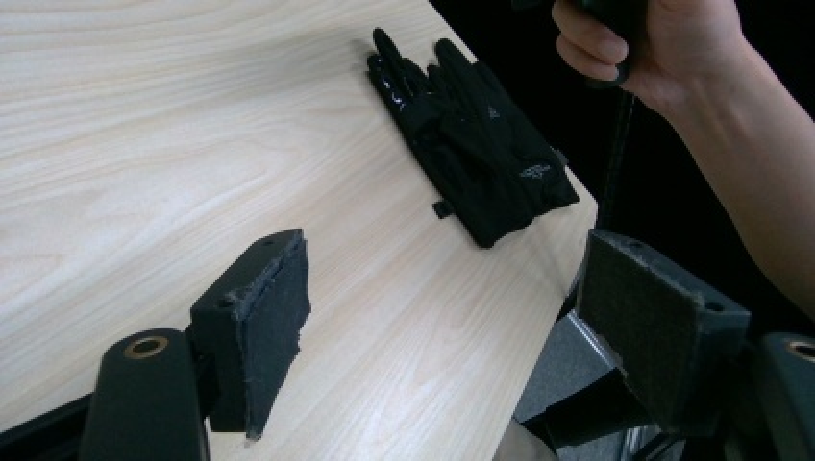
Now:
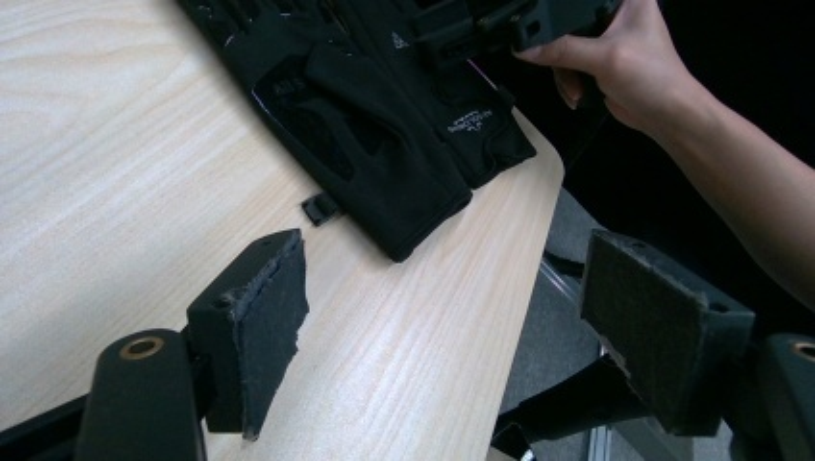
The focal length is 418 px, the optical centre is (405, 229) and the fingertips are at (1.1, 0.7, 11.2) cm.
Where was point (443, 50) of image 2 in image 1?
[520, 121]
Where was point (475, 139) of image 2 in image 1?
[537, 184]
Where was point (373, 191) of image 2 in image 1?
[475, 203]
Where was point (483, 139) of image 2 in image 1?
[543, 184]
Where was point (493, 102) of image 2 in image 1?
[551, 160]
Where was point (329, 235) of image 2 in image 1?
[447, 225]
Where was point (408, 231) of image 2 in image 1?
[492, 231]
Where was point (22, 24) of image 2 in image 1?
[307, 92]
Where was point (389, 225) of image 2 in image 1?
[481, 225]
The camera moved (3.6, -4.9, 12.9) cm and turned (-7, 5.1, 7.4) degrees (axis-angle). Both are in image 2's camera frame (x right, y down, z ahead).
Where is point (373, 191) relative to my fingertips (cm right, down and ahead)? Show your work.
In image 1: (475, 203)
Lens distortion: small
Corrected for the turn = (475, 203) rotated by (7, -5.1, -7.4) degrees = (431, 145)
Parallax in x = 431 - 373 = 58 px
Pixels from centre = 431 - 405 = 26 px
Depth = (focal length * move right - pixels from centre * move ahead) / parallax = (418 * 3.6 - 26 * 12.9) / 58 = (1504.8 - 335.4) / 58 = 1169.4 / 58 = 20.2 cm
Right of the camera = (x - centre x) * depth / focal length = (373 - 405) * 20.2 / 418 = -1.5 cm
Down from the camera = (y - centre y) * depth / focal length = (191 - 229) * 20.2 / 418 = -1.8 cm
Offset = (right, down, depth) - fingertips = (-1.5, -1.8, 20.2) - (1.1, 0.7, 11.2) = (-2.6, -2.5, 9.0) cm
Between the fingers? no
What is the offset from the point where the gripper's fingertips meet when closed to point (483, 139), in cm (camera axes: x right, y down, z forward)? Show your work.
In image 1: (543, 184)
Lens distortion: small
Corrected for the turn = (543, 184) rotated by (7, -5.1, -7.4) degrees = (495, 118)
Parallax in y = 118 - 139 = -21 px
Pixels from centre = 118 - 229 = -111 px
Depth = (focal length * move down - pixels from centre * move ahead) / parallax = (418 * (-4.9) - (-111) * 12.9) / (-21) = (-2048.2 - (-1431.9)) / (-21) = -616.3 / (-21) = 29.3 cm
Right of the camera = (x - centre x) * depth / focal length = (483 - 405) * 29.3 / 418 = 5.5 cm
Down from the camera = (y - centre y) * depth / focal length = (139 - 229) * 29.3 / 418 = -6.3 cm
Offset = (right, down, depth) - fingertips = (5.5, -6.3, 29.3) - (1.1, 0.7, 11.2) = (4.4, -7.0, 18.1) cm
Between the fingers? no
